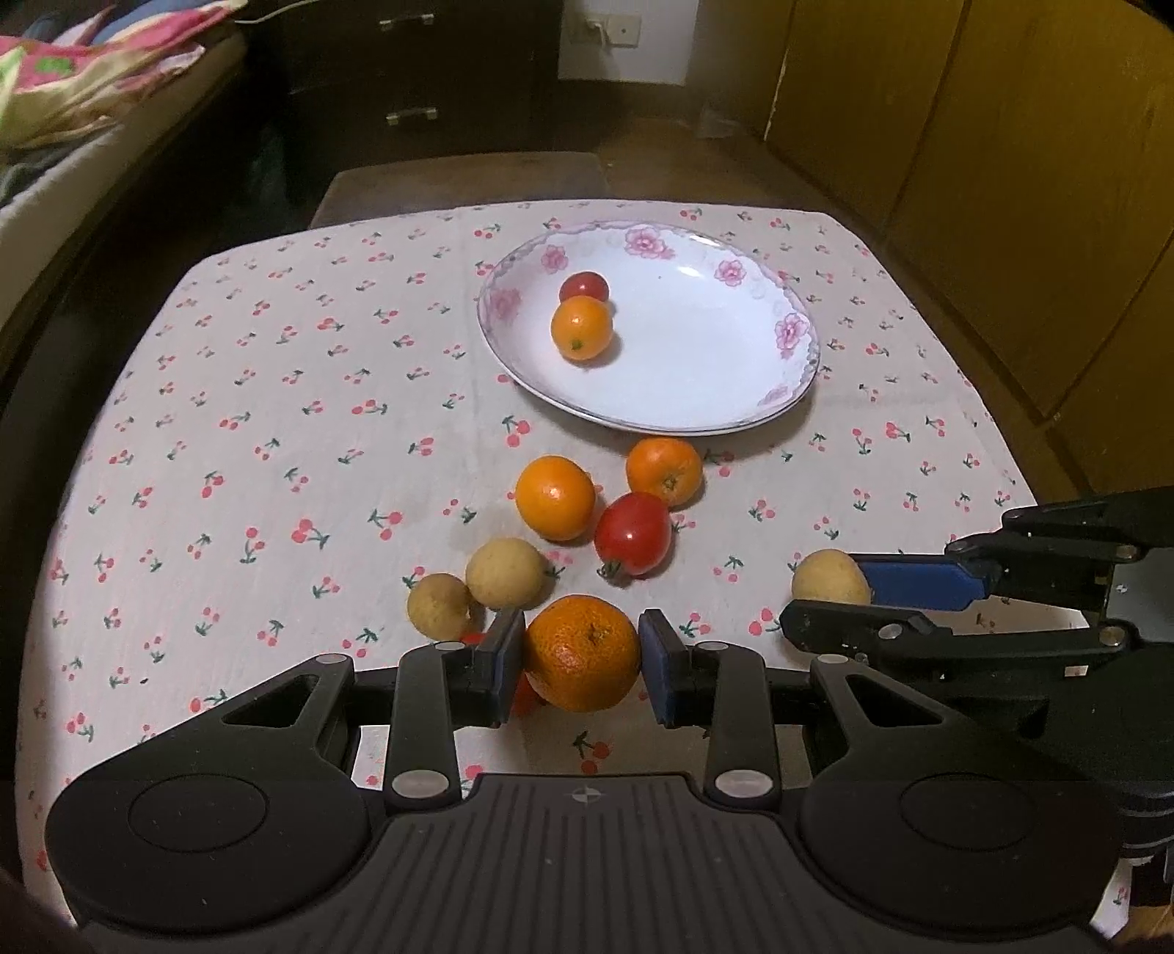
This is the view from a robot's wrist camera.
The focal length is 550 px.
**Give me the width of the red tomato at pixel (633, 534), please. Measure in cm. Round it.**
3

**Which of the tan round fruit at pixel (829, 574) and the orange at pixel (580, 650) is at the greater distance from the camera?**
tan round fruit

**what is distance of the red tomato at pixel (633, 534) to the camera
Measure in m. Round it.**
0.21

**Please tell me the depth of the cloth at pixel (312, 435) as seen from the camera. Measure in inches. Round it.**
10

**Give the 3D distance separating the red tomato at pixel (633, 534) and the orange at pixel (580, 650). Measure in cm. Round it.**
8

